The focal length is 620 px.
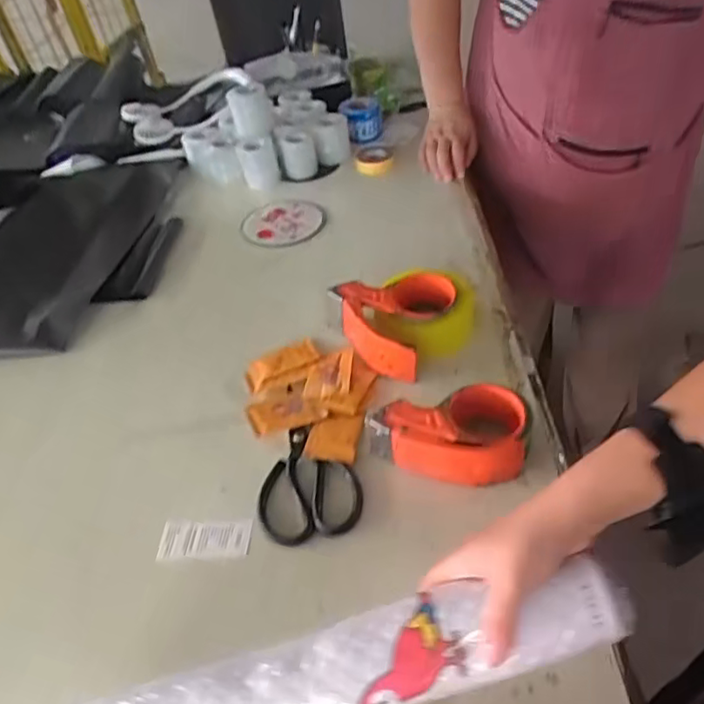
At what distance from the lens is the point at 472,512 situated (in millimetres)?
613

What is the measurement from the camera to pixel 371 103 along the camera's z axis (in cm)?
125.8

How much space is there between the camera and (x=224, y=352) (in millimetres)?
835

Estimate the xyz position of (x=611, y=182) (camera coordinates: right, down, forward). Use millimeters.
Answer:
(445, -290, 1050)

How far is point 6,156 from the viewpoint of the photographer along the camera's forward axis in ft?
4.787

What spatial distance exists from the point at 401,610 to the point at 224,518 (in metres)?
0.266

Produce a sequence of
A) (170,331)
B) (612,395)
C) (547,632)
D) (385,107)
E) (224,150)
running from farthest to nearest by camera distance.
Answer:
(612,395)
(385,107)
(224,150)
(170,331)
(547,632)

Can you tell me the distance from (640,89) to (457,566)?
0.736m

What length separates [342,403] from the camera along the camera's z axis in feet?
2.319

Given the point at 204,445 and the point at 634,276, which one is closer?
the point at 204,445

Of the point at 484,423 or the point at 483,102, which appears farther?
the point at 483,102

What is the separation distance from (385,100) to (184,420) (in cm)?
85.2

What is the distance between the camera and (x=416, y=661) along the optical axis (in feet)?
1.293

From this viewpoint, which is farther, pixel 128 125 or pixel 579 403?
pixel 579 403

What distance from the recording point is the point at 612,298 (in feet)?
4.561

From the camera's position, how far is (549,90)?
37.51 inches

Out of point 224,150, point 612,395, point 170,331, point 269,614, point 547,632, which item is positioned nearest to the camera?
point 547,632

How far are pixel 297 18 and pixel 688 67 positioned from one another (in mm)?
862

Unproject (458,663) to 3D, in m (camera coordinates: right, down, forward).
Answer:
(0.070, 0.206, 0.389)

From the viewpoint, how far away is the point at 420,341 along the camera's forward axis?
2.380 feet

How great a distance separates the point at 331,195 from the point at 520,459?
645 mm

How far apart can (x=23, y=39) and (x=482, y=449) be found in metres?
1.848

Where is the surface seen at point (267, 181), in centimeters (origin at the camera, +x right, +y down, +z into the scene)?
(-14.6, -29.8, 113.0)
